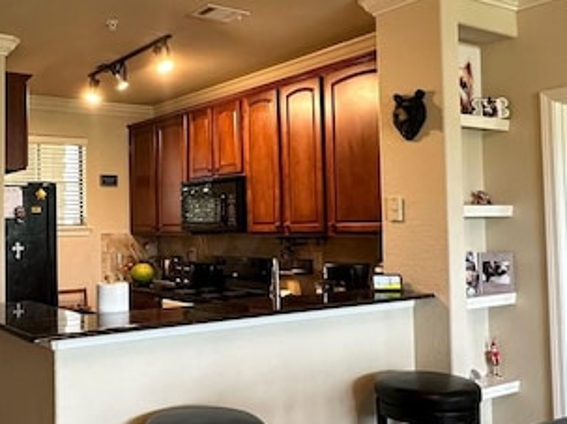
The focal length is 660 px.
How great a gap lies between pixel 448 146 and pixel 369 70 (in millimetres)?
936

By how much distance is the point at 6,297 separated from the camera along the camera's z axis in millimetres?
4290

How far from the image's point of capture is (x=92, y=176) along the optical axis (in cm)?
581

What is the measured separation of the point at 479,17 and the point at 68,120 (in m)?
3.63

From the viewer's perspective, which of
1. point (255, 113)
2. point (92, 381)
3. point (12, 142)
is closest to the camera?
point (92, 381)

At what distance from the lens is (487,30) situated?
340cm

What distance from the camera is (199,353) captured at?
2543mm

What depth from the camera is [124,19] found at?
350 centimetres

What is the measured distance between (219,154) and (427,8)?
223 centimetres

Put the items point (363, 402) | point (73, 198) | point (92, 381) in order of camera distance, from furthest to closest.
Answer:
point (73, 198) > point (363, 402) > point (92, 381)

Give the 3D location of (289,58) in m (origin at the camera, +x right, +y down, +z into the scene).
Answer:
(0.03, -1.04, 4.55)

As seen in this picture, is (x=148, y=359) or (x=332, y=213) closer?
(x=148, y=359)

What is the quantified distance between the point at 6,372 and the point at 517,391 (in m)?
2.43

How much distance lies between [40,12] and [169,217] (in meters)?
2.57

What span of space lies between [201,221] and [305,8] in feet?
6.92

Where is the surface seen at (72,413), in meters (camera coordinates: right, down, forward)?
(-0.72, 0.69, 2.18)

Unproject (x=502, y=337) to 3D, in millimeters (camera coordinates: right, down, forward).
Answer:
(1065, 623, 3599)

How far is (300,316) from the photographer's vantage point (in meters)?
2.80

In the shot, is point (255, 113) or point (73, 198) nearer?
point (255, 113)

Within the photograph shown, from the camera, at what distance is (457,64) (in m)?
3.26

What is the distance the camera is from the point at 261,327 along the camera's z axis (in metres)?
2.72

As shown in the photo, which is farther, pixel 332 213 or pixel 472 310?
pixel 332 213

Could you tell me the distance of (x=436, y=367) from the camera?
320cm
